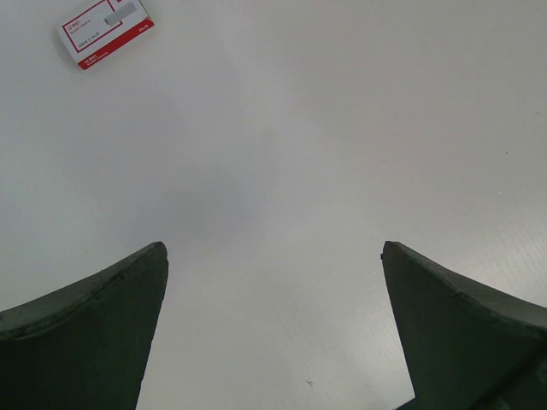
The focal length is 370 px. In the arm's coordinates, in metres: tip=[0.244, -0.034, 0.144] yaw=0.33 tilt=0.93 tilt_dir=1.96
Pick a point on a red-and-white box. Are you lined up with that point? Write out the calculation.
Red-and-white box: pixel (114, 20)
Spot straight below the gripper: (291, 238)
Gap right in the image ≈ -0.136 m
Gap up in the image ≈ 0.171 m
Image right, in the arm's axes = (cos(yaw), sin(yaw)) = (cos(0.33), sin(0.33)) = (0.946, 0.324)
Image up, in the arm's axes = (-sin(yaw), cos(yaw)) = (-0.324, 0.946)
Move = gap right * image right + gap up * image up = -0.136 * (0.946, 0.324) + 0.171 * (-0.324, 0.946) = (-0.184, 0.118) m
New position = tip + move = (0.244, -0.034) + (-0.184, 0.118) = (0.060, 0.084) m
Length of the move = sqrt((-0.184)^2 + 0.118^2) = 0.219 m
Lined up (within 0.02 m)? 0.219 >= 0.02, so no
